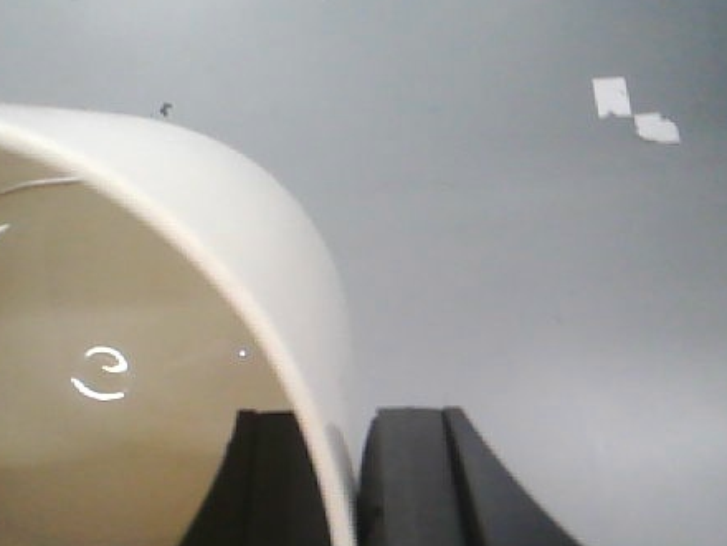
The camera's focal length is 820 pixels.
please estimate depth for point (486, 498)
I'd estimate 89 mm.
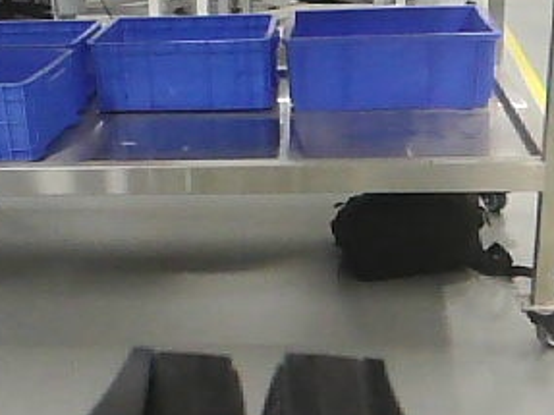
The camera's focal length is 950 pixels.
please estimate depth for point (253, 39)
I'd estimate 2007 mm.
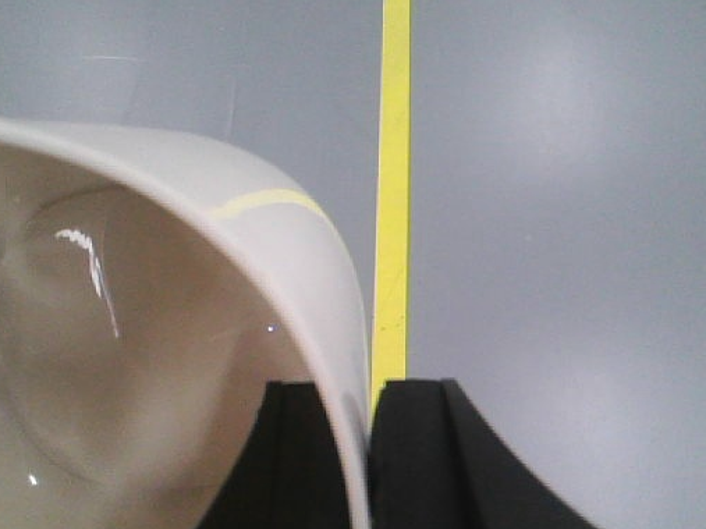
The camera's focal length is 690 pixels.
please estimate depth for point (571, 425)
I'd estimate 1005 mm.
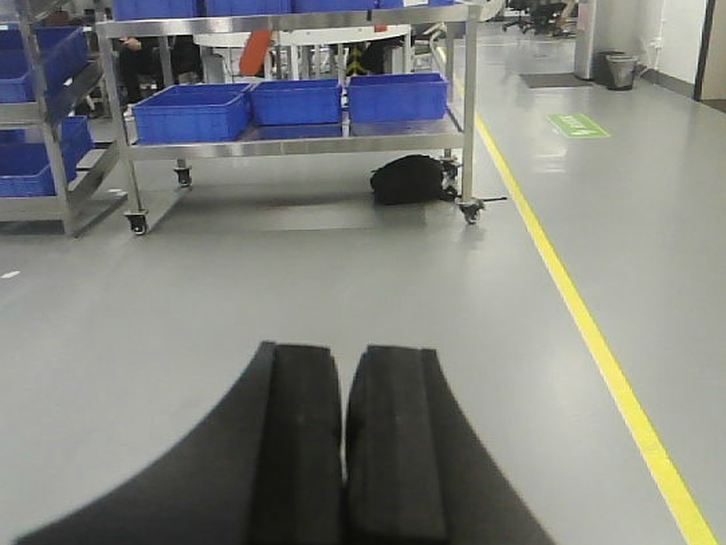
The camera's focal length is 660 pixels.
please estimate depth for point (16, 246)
I'd estimate 2707 mm.
